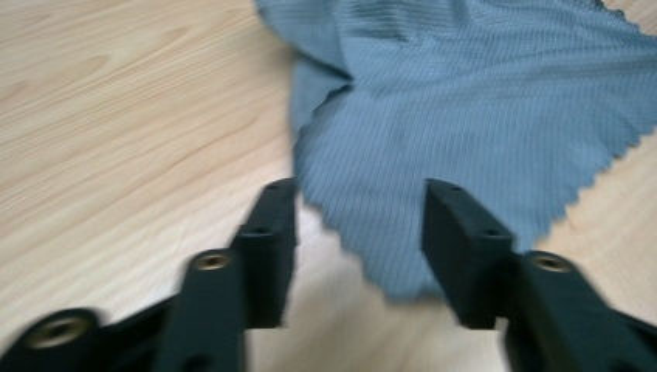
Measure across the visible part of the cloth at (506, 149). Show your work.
Physical size ≈ 16.3 cm
Opposite edges: (295, 149), (626, 149)
Apparent size = 626 - 295 = 331 px
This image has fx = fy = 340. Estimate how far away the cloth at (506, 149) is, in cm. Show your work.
Depth = focal length · physical size / apparent size = 340 · 16.3 / 331 = 16.7 cm
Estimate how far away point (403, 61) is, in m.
0.197
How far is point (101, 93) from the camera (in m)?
0.180
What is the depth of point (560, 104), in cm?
18.0
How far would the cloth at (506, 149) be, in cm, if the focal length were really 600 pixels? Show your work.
Depth = focal length · physical size / apparent size = 600 · 16.3 / 331 = 29.5 cm
